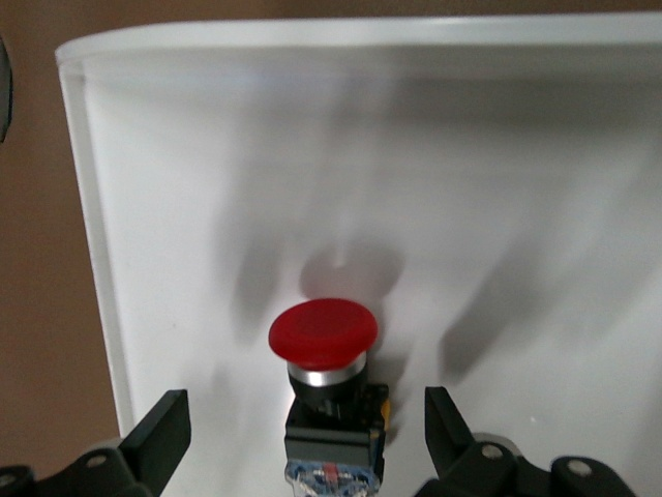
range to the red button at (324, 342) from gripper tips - 4 cm.
